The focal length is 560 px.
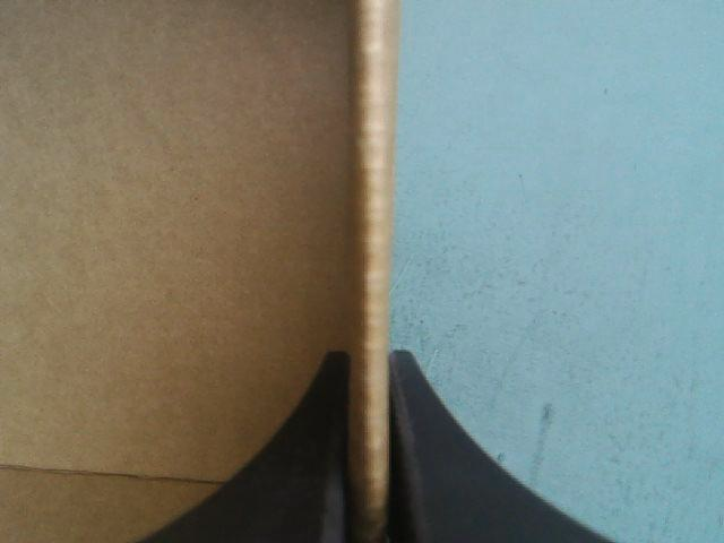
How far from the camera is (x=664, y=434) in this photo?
0.33 m

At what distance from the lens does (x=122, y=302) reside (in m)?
0.18

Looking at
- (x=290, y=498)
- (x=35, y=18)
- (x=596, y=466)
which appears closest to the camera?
(x=290, y=498)

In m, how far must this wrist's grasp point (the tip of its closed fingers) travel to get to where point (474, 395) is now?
0.22

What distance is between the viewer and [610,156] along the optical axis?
0.37 m

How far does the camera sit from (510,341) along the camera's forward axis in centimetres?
33.6

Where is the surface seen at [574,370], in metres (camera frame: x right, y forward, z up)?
(0.126, 0.333, -0.074)

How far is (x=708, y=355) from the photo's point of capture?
34.0 cm

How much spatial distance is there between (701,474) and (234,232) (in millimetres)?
308

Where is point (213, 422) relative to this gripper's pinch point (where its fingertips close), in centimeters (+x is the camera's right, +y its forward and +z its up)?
(-5.0, 6.3, -2.6)

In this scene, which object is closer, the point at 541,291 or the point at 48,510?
the point at 48,510

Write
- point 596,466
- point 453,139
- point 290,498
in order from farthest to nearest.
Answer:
point 453,139 > point 596,466 > point 290,498

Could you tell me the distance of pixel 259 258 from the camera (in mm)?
180

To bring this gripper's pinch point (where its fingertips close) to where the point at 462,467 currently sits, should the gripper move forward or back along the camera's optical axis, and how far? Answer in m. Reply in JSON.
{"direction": "back", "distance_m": 0.046}

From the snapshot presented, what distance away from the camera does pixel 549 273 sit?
34.7 centimetres

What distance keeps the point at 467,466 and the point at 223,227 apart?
124 millimetres

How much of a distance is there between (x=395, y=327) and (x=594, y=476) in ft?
0.46

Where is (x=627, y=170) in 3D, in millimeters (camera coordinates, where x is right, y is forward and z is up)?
(173, 366, 49)

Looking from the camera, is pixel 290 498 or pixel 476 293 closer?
pixel 290 498

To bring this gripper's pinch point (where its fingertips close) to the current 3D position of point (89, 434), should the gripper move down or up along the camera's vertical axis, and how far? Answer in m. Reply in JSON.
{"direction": "down", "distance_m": 0.031}

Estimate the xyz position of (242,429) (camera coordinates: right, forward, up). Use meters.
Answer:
(-0.039, 0.185, -0.061)

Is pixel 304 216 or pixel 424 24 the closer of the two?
pixel 304 216

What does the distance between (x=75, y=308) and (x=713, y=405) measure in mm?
344

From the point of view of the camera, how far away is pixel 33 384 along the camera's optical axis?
18.7 cm

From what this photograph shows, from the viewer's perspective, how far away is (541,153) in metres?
0.36

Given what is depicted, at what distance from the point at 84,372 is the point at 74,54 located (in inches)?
3.98

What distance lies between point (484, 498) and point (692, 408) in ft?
1.07
